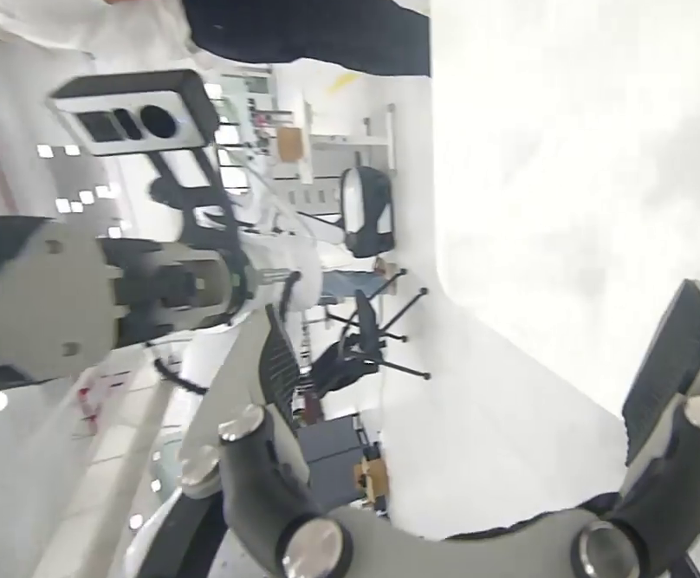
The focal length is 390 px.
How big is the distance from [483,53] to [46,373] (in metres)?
0.39

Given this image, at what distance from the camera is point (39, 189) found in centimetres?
634.8

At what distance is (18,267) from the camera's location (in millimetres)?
179

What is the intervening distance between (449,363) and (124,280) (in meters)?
2.38

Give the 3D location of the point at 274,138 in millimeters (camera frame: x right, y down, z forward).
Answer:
(-474, -1059, 2945)

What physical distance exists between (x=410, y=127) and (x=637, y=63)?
253.6cm

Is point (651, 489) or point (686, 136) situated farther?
point (686, 136)

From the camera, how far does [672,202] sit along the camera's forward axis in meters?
0.18

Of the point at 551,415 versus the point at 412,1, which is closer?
the point at 551,415

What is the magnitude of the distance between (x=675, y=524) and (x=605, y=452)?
144.8cm

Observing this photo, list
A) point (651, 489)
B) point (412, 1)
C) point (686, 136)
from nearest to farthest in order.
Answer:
point (651, 489)
point (686, 136)
point (412, 1)

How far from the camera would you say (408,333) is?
320.9 centimetres

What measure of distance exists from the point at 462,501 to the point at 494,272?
2619mm

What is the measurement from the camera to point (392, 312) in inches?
139.00

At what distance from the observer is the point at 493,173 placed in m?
0.36

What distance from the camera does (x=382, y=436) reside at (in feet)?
15.55

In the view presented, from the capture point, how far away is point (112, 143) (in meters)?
0.26

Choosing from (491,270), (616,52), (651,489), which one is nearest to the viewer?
(651,489)

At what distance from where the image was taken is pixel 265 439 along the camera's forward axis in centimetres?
8.6

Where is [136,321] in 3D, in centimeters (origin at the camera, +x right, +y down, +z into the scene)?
(-9.3, 1.5, 21.8)

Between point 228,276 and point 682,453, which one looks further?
point 228,276

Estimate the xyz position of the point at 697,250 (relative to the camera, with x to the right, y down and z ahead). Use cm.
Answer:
(18.8, -2.1, 16.5)

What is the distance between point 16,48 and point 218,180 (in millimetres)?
7868
